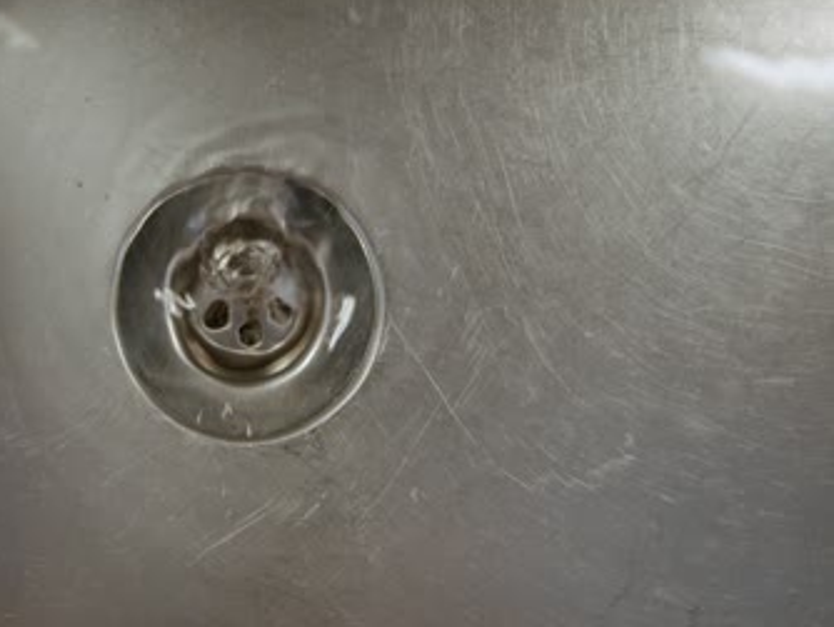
The estimated width of the metal drain strainer is 8 cm.
The estimated depth of the metal drain strainer from the camera is 43 cm.
